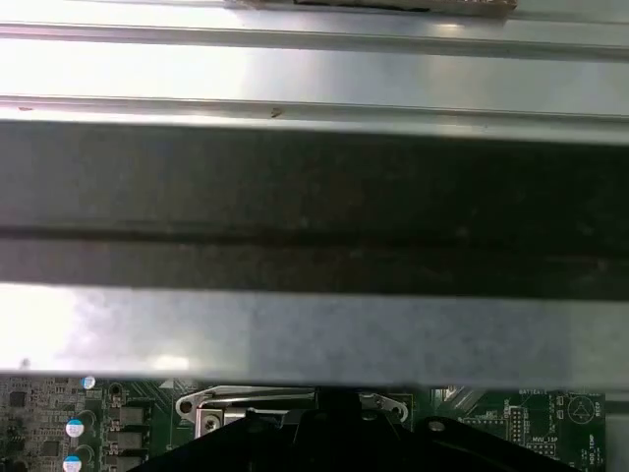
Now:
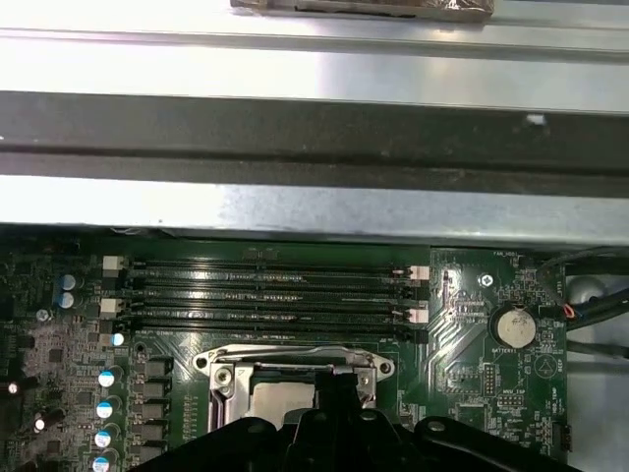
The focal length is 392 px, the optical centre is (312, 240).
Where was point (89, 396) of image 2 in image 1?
[56, 446]
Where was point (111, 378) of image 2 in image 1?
[81, 427]
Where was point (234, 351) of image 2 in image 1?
[223, 394]
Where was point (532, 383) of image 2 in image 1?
[565, 430]
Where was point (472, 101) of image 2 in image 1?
[492, 105]
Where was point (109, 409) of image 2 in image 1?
[78, 464]
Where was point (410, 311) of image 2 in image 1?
hidden
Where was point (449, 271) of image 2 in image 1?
hidden
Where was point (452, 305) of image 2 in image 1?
hidden
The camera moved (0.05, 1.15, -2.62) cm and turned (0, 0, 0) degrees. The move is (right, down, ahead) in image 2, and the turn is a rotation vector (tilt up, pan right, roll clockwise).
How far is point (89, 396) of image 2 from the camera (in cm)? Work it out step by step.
Match in image 1: (56, 446)
Lens distortion: small
Corrected for the turn = (56, 446) rotated by (0, 0, 0) degrees = (56, 446)
Shift in y = 446 - 396 = 50 px
Pixels from centre = 446 - 240 = 206 px
Depth = (focal length * move down - pixels from centre * move ahead) / shift = (392 * 1.15 - 206 * (-2.62)) / 50 = (450.8 - (-539.72)) / 50 = 990.52 / 50 = 19.8 cm
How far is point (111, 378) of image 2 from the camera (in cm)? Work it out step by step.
Match in image 1: (81, 427)
Lens distortion: small
Corrected for the turn = (81, 427) rotated by (0, 0, 0) degrees = (81, 427)
Shift in y = 427 - 378 = 49 px
Pixels from centre = 427 - 240 = 187 px
Depth = (focal length * move down - pixels from centre * move ahead) / shift = (392 * 1.15 - 187 * (-2.62)) / 49 = (450.8 - (-489.94)) / 49 = 940.74 / 49 = 19.2 cm
